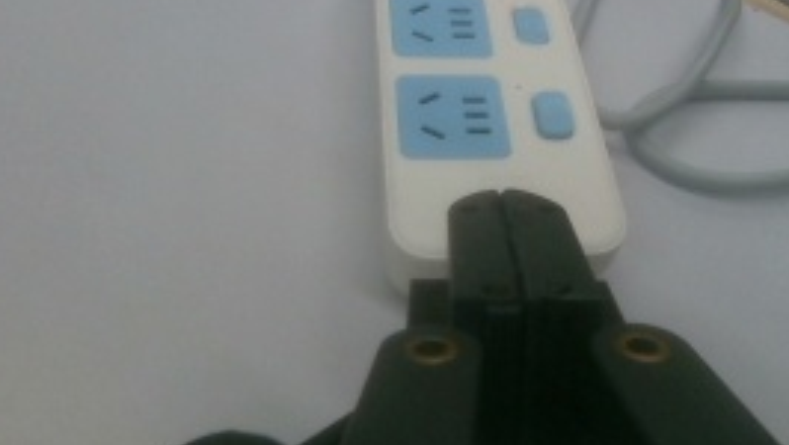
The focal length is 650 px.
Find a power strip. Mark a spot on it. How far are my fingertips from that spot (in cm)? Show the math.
Where the fingertips would meet: at (494, 239), depth: about 11.2 cm
Power strip: at (484, 102), depth: about 20.9 cm
Ahead = object depth - fingertip depth = 20.9 - 11.2 = 9.7 cm
Right of the fingertips: about 0.4 cm
Down from the fingertips: about -3.8 cm
Total distance = sqrt(ahead^2 + right^2 + down^2) = sqrt(9.7^2 + 0.4^2 + (-3.8)^2) = 10.4 cm
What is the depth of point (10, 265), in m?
0.193
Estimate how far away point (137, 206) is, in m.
0.209
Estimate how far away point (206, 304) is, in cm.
19.4
